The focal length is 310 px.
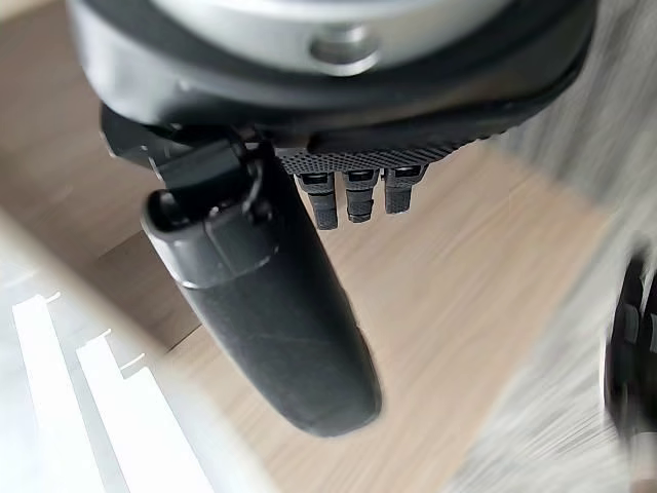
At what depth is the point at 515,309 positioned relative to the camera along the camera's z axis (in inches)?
20.16

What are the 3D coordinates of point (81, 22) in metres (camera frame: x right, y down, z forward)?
(-0.032, -0.031, 0.041)

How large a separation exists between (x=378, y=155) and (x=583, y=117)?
73.9 cm

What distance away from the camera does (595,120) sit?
576mm

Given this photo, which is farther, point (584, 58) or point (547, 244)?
point (547, 244)

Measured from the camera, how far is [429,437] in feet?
1.39

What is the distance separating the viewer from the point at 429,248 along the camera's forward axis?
57.7cm

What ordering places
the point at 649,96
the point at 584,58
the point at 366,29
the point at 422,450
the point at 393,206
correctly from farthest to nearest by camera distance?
1. the point at 649,96
2. the point at 422,450
3. the point at 393,206
4. the point at 584,58
5. the point at 366,29

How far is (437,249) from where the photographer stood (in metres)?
0.57

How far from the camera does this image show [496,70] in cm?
4.8

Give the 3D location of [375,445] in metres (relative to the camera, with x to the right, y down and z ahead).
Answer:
(0.066, 0.253, 0.419)

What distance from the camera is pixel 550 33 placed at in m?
0.04

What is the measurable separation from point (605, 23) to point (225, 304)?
736 millimetres

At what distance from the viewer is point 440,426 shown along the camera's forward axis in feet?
1.41

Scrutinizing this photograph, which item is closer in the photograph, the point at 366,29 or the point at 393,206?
the point at 366,29

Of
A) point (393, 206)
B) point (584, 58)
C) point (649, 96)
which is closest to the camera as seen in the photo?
point (584, 58)

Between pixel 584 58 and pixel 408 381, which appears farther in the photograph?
pixel 408 381

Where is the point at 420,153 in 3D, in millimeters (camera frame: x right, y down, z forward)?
(22, -24, 73)

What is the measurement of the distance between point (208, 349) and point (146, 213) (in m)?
0.49

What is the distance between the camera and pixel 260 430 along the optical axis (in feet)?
1.42

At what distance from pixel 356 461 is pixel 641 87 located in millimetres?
733

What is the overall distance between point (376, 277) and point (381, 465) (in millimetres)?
275

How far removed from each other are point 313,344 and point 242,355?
0.048 ft
